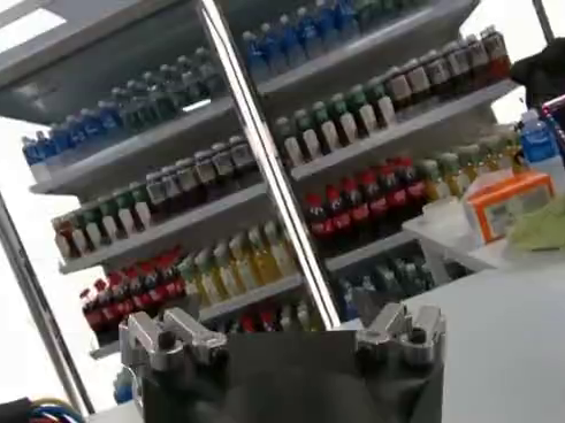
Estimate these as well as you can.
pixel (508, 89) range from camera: 4.5ft.
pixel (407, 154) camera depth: 5.5ft.
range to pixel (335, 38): 4.7ft.
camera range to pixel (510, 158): 4.4ft.
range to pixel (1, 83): 4.4ft.
